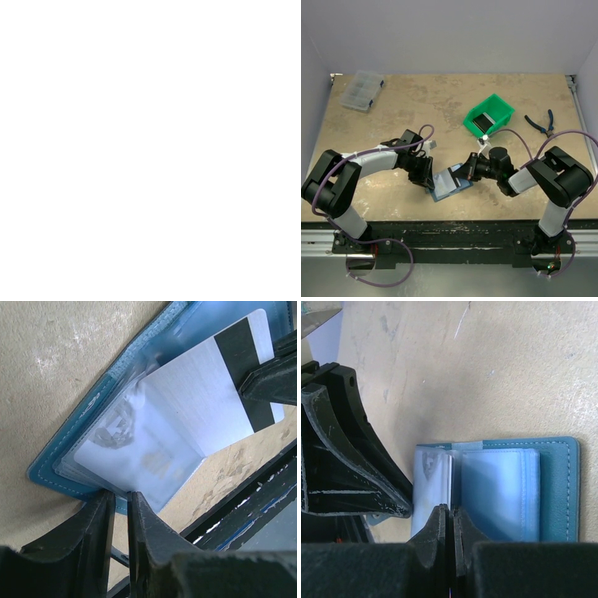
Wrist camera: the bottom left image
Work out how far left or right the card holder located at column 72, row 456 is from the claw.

That's 2.0 cm to the left.

